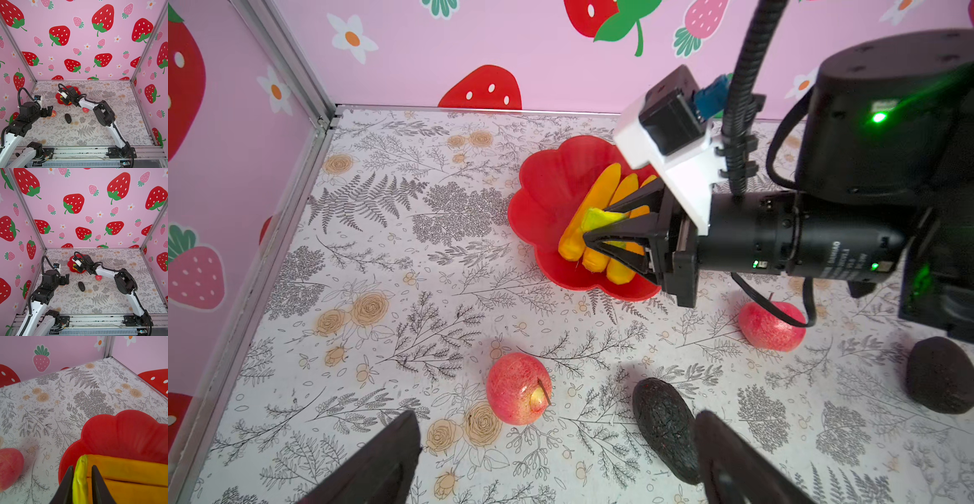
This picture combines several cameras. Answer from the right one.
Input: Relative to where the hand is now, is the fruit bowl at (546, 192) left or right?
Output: With the gripper as reference, the fruit bowl at (546, 192) sits to the left.
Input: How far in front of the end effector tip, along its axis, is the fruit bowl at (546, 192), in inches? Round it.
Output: In the pointing direction, the distance still to close between the jaws and the fruit bowl at (546, 192) is 14 in.
